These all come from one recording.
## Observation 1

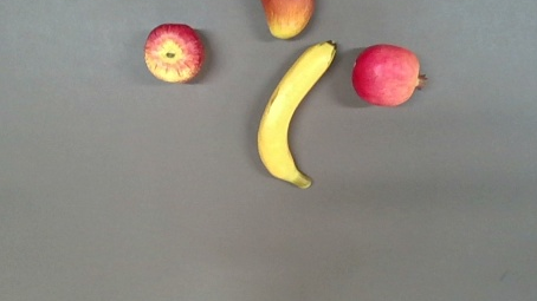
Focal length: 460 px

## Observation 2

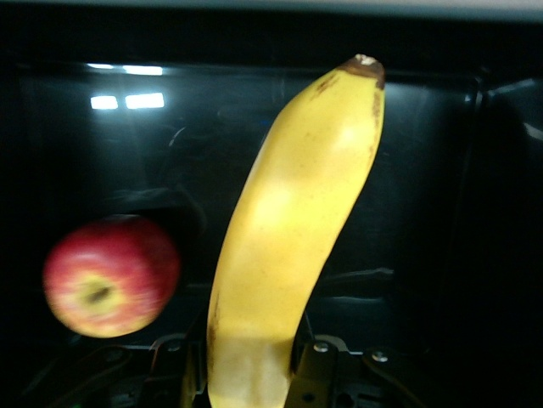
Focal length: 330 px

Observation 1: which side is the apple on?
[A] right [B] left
[B] left
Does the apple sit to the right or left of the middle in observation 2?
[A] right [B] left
[B] left
